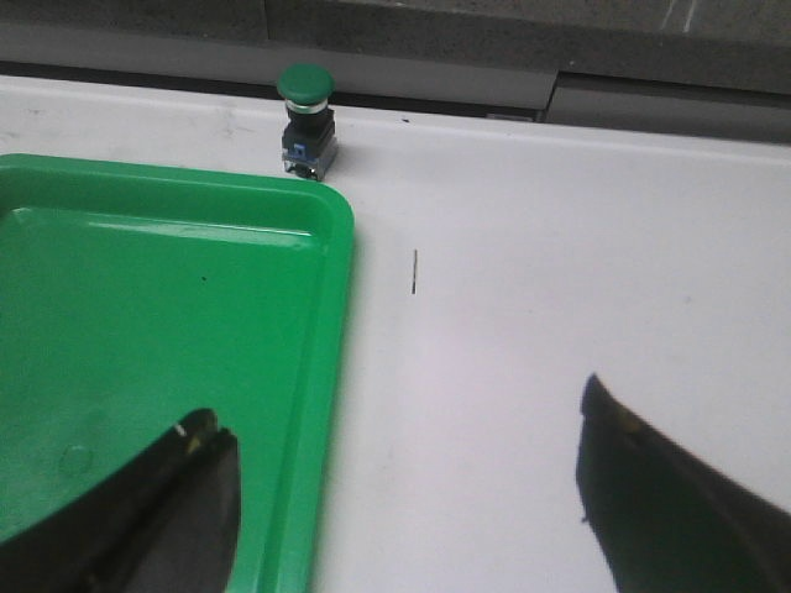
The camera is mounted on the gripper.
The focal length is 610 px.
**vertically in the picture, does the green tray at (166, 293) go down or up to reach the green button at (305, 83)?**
up

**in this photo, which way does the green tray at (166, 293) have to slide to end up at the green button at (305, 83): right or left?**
right

